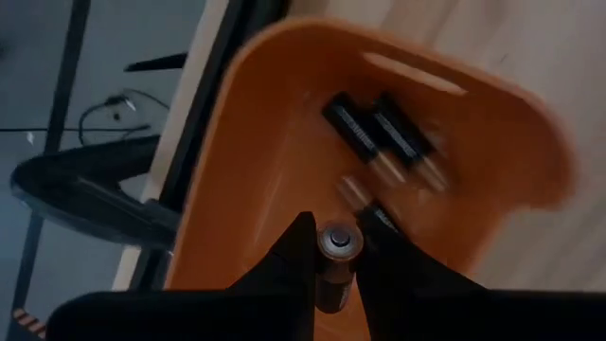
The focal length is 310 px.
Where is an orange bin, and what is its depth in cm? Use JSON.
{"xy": [276, 157], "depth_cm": 15.3}
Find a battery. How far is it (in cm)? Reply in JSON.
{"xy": [339, 235], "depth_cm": 8.9}
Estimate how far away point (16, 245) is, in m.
1.35
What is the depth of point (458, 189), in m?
0.14
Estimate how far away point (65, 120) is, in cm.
119.1
